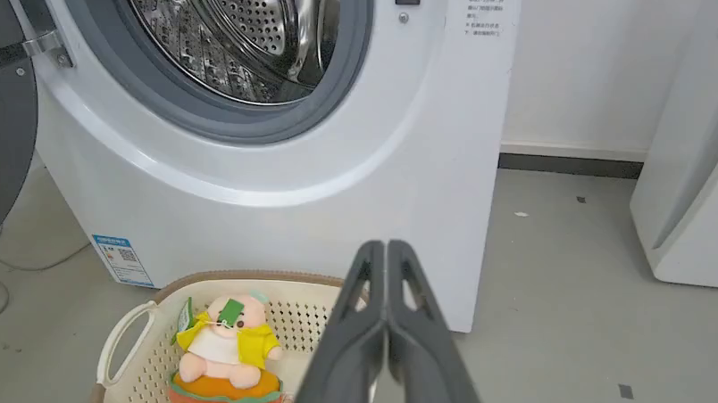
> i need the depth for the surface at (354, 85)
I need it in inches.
18.3
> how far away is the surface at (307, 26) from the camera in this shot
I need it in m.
0.820
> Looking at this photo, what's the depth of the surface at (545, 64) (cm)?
86.6
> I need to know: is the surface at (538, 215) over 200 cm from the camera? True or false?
false
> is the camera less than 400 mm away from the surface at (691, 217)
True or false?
false
